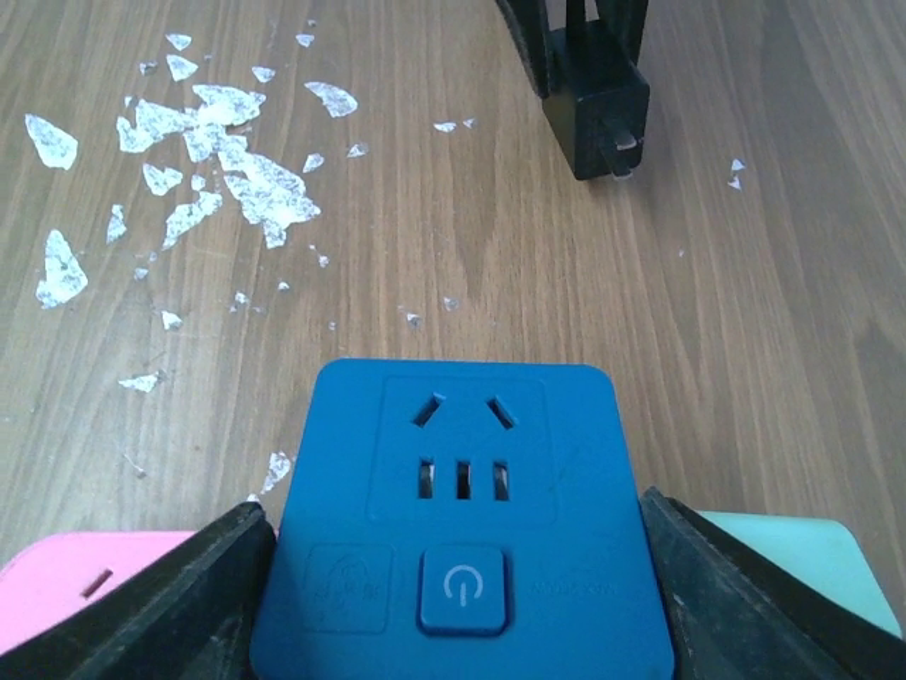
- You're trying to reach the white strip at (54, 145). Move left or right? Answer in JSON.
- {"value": "left"}
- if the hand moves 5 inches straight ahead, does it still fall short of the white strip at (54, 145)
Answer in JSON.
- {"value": true}
